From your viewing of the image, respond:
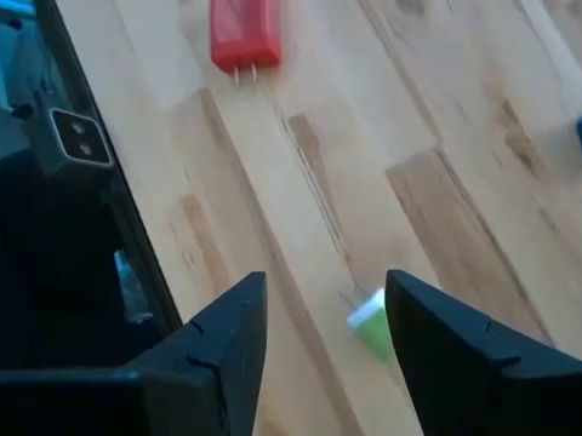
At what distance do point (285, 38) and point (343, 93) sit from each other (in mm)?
62

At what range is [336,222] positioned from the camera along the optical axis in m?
0.272

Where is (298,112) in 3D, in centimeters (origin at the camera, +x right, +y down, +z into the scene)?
(0.6, -7.6, 28.3)

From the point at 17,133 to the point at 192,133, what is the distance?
1.454 m

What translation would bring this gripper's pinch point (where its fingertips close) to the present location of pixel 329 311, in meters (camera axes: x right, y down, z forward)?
(0.015, 0.046, 0.163)

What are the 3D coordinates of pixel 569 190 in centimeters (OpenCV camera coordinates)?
(17.0, -1.7, 23.4)

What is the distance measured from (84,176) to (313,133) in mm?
173

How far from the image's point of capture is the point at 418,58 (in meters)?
0.261

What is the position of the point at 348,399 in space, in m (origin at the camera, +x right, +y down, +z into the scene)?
(0.039, 0.124, 0.266)

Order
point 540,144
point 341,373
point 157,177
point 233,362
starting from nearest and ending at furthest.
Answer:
1. point 233,362
2. point 540,144
3. point 341,373
4. point 157,177

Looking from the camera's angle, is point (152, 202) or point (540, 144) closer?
point (540, 144)

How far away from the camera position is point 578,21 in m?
0.236

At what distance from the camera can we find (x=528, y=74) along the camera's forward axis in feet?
0.796

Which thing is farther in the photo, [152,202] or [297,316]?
[152,202]

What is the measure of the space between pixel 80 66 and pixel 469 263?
34.6cm

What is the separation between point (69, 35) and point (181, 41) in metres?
0.112

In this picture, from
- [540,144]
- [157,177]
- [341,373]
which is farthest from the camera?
[157,177]

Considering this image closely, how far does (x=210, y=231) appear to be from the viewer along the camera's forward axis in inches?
11.73

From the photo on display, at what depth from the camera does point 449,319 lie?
0.245ft

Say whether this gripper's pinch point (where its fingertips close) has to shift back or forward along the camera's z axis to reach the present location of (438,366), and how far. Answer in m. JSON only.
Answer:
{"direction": "back", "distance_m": 0.033}

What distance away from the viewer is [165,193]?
1.015 ft

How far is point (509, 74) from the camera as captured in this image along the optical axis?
0.245 metres

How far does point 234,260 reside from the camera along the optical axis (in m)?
0.292

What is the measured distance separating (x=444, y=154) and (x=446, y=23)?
0.088 meters

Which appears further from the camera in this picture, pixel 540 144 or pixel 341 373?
pixel 341 373

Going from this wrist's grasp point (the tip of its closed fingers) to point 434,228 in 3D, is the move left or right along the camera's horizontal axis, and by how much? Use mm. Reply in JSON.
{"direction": "right", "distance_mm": 82}

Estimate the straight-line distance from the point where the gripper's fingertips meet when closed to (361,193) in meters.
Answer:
0.167
